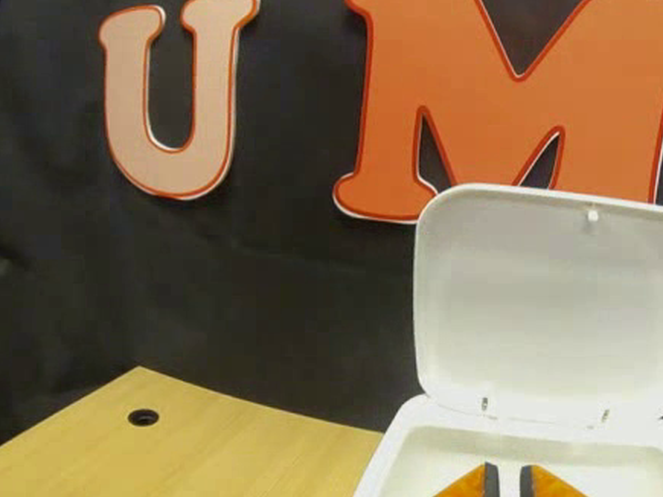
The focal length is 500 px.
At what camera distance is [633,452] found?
9.95 inches

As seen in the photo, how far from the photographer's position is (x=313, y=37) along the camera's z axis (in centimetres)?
47.1

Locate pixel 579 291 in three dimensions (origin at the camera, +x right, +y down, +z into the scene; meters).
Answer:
(0.140, 0.028, 0.249)

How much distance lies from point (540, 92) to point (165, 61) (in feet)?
1.52

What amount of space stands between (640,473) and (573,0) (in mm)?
449

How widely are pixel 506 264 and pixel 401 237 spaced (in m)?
0.23

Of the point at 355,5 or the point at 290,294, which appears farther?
the point at 290,294

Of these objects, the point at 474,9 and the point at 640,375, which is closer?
the point at 640,375

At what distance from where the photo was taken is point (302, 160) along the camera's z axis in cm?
51.5

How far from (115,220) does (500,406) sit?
2.052ft

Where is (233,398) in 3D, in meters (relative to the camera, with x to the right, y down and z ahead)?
(-0.164, 0.253, 0.715)

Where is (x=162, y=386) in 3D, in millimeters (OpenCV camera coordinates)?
(-295, 243, 745)

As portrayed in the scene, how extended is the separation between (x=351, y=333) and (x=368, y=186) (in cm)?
19.9

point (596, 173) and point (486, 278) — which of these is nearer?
point (486, 278)

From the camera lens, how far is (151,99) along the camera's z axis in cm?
59.7

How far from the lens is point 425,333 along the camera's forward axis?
1.003 ft

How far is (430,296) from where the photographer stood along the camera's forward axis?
29.2 cm

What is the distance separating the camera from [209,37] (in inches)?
20.54

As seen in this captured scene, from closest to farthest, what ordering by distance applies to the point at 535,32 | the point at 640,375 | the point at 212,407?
1. the point at 640,375
2. the point at 535,32
3. the point at 212,407

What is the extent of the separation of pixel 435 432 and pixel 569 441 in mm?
91

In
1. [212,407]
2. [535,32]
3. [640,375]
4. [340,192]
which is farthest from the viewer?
[212,407]

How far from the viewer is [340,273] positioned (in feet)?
1.78

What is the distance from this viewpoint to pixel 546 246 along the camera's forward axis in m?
0.25
